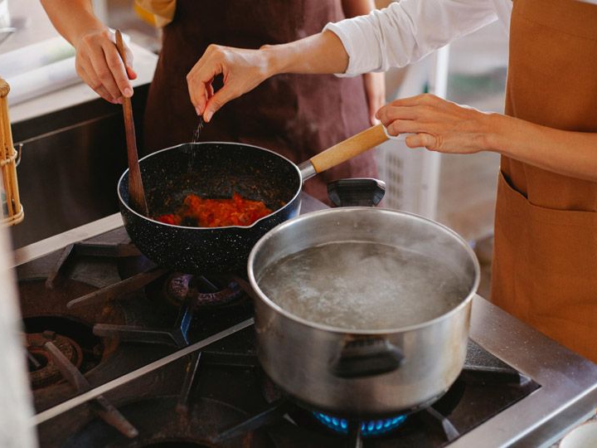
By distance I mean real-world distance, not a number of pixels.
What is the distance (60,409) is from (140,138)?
4.28ft

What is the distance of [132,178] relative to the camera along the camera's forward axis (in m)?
1.20

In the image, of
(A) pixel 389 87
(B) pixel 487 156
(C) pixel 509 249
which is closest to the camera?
(C) pixel 509 249

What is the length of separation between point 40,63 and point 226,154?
0.98 metres

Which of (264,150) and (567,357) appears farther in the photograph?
(264,150)

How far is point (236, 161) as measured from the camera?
136cm

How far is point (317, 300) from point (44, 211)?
1.34 metres

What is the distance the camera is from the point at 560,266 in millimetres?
1367

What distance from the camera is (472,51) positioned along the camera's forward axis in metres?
2.95

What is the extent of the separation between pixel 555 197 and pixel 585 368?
0.42 meters

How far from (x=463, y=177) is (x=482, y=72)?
56cm

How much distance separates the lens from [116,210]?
222 centimetres

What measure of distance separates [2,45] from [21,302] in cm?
134

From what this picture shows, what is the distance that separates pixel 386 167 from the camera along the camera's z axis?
2753 mm

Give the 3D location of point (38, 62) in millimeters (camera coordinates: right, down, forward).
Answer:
(-749, -464, 2056)

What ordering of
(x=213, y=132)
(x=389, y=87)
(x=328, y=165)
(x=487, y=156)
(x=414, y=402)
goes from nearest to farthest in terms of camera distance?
(x=414, y=402) → (x=328, y=165) → (x=213, y=132) → (x=389, y=87) → (x=487, y=156)

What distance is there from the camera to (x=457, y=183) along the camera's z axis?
11.3ft

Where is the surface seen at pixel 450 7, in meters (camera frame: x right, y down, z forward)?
(0.31, -0.44, 1.48)

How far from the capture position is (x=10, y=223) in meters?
1.23

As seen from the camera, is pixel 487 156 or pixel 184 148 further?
pixel 487 156

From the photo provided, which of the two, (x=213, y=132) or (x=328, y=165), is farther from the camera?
(x=213, y=132)

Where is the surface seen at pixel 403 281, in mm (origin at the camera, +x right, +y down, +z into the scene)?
(140, 77, 962)

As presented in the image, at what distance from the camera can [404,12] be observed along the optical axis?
1514mm
